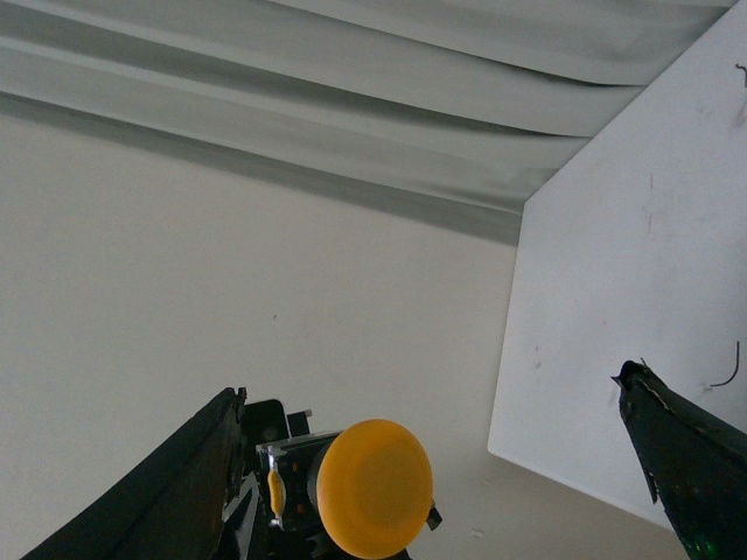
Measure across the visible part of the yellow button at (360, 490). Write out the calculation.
True size ≈ 3.3 cm
Edges: (316, 490), (432, 490)
Size in pixels = 432 − 316 = 116 px
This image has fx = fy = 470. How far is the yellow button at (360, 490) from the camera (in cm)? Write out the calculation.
Depth = focal length × true size / size in pixels = 470 × 3.3 / 116 = 13.4 cm
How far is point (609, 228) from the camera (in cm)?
57.6
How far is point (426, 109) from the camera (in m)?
0.64
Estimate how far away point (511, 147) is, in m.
0.71
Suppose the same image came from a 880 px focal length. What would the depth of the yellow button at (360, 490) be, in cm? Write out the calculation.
Depth = focal length × true size / size in pixels = 880 × 3.3 / 116 = 25.0 cm
